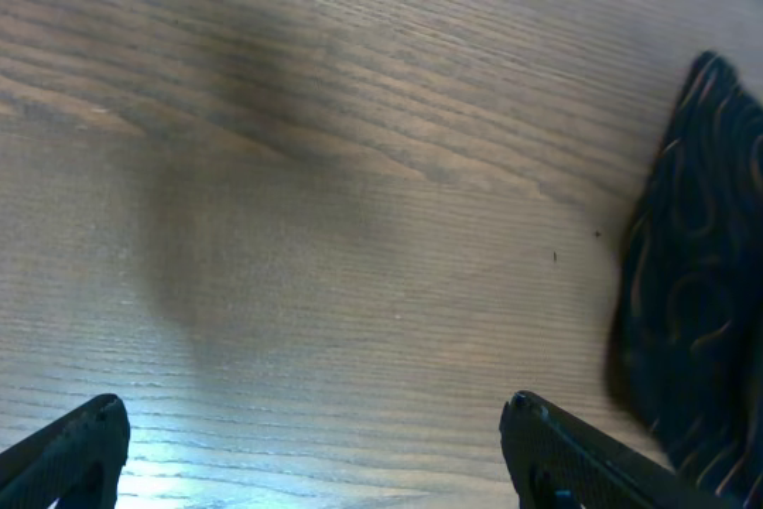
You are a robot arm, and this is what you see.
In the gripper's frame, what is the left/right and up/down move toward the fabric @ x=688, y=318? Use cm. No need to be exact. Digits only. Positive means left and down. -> -26, 10
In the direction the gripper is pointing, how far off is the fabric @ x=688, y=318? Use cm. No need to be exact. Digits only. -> 19
